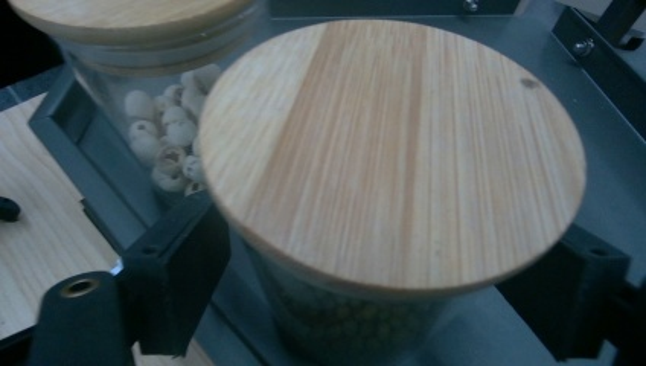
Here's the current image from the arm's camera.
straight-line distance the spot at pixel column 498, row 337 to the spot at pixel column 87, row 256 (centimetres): 27.5
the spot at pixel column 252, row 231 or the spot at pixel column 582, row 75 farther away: spot at pixel column 582, row 75
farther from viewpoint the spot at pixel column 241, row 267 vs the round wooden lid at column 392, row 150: spot at pixel column 241, row 267
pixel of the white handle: can't see any white handle
